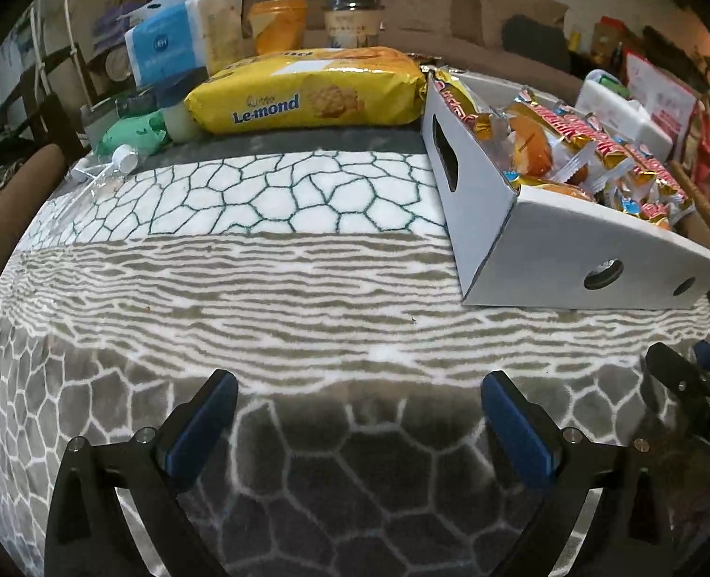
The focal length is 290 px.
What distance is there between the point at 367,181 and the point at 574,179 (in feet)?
0.468

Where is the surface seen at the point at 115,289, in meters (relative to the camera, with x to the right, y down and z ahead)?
(-0.150, 0.000, 0.136)

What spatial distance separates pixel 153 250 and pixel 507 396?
0.204 meters

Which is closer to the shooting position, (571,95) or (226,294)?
(226,294)

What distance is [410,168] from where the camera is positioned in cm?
19.7

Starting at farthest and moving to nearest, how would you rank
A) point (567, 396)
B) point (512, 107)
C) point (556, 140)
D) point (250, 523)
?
point (512, 107) → point (556, 140) → point (567, 396) → point (250, 523)

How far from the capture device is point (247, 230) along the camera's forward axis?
0.159 metres

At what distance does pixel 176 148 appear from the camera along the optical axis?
234 mm

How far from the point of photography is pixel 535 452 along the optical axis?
2.37 inches

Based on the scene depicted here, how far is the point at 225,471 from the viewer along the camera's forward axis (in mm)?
88

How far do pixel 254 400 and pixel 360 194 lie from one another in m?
0.134

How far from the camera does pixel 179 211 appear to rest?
0.173 metres

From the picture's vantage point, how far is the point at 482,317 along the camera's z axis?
127 millimetres

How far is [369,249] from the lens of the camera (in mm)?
151

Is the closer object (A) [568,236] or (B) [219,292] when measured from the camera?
(A) [568,236]

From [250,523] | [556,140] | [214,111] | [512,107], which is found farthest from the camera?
[214,111]

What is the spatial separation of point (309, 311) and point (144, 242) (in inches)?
5.17

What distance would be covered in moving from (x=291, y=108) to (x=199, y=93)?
0.291ft

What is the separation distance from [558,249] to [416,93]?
0.585ft

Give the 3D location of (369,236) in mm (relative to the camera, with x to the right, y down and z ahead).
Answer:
(8, -28, 156)

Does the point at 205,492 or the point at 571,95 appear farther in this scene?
the point at 571,95

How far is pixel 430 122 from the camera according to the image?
18.5 cm

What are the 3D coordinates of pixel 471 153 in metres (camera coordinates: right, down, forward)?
(0.051, -0.059, 0.110)
